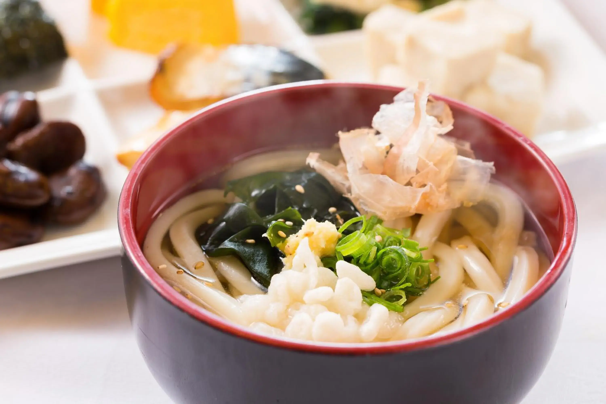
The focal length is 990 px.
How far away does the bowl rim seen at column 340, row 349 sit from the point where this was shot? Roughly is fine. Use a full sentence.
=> The bowl rim seen at column 340, row 349 lies at roughly 22 centimetres from the camera.
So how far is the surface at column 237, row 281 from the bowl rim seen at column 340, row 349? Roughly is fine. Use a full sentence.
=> distance from the surface at column 237, row 281 to the bowl rim seen at column 340, row 349 is roughly 7 centimetres
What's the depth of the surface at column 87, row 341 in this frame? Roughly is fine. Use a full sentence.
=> Along the camera's viewing axis, the surface at column 87, row 341 is 31 centimetres out.
